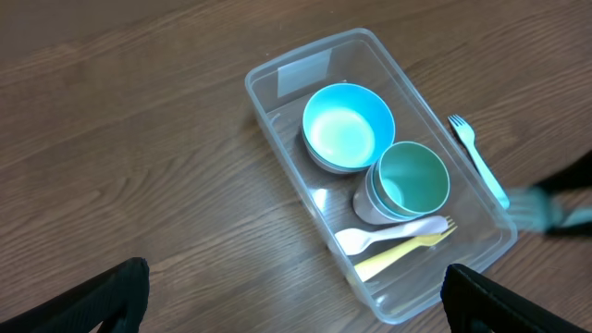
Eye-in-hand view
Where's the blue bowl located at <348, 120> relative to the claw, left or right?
right
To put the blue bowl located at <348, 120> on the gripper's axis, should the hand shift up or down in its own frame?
down
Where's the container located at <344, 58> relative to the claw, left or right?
right
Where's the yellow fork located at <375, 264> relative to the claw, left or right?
right
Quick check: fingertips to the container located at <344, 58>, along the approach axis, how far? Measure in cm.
37.9
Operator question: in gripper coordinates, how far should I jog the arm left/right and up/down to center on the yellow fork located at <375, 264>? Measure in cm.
right: 10.0 and down: 20.6
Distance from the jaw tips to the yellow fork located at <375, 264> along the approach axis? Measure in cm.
21.8
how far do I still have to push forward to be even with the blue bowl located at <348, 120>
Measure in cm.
35.1
